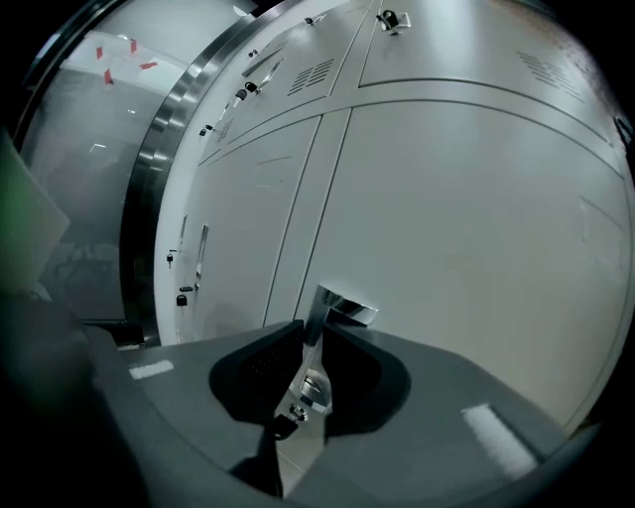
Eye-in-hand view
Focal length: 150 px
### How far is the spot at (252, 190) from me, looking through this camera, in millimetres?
165 millimetres.

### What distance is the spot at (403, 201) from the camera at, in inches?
3.0 inches.

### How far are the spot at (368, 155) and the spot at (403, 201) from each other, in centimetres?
4.2 centimetres.

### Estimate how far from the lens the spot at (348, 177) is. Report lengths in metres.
0.098 metres.

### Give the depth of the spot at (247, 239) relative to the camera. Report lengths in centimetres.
16.0 centimetres.

